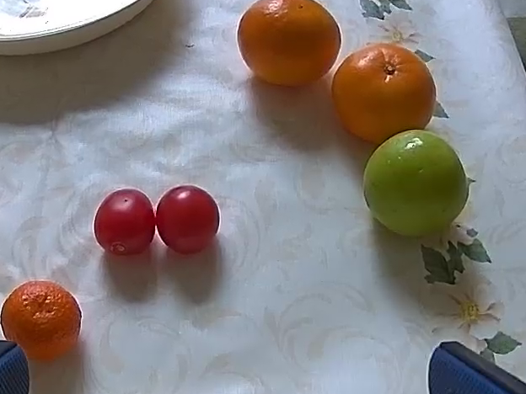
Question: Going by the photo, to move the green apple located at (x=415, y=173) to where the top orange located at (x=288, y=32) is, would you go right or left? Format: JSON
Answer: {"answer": "left"}

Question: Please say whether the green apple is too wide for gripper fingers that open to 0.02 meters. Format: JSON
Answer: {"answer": true}

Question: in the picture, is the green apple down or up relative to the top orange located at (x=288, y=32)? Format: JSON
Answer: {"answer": "down"}

